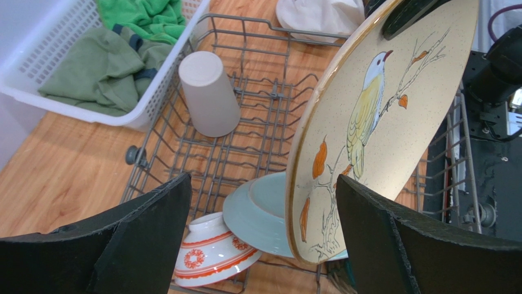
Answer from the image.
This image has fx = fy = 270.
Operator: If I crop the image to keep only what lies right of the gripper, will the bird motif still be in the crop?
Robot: Yes.
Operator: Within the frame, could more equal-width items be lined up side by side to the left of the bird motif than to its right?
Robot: Yes.
